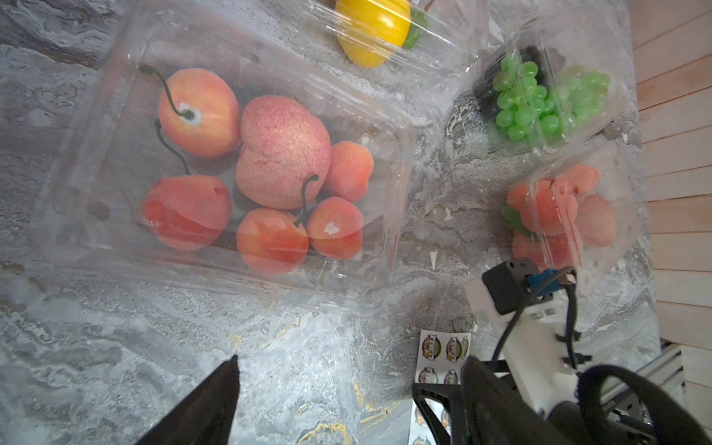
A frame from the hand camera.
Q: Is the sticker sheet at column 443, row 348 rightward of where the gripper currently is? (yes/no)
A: yes
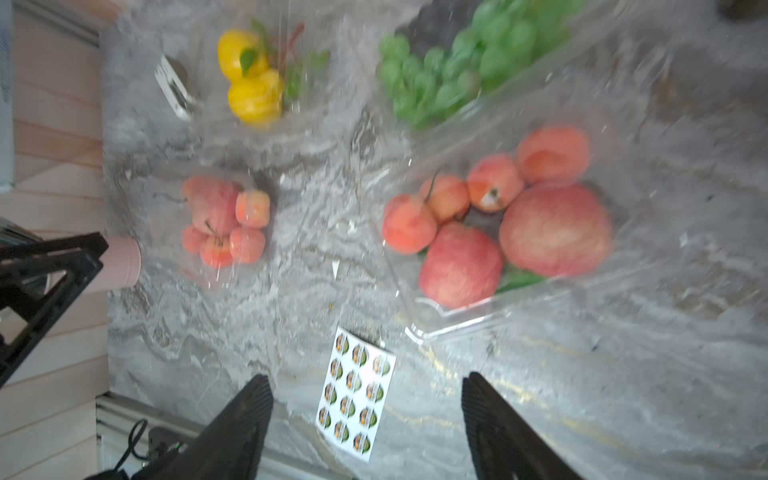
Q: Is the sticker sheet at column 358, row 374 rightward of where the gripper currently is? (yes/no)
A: no
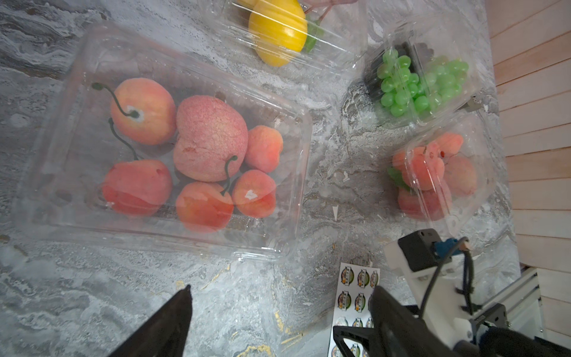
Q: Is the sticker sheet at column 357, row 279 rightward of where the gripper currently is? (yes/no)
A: yes
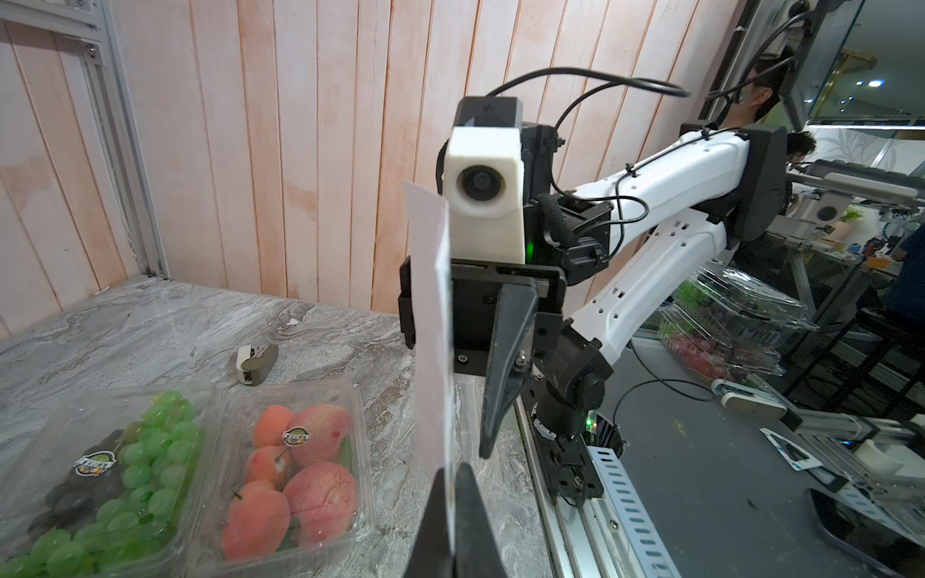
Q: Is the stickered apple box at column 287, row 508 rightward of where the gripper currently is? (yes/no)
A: no
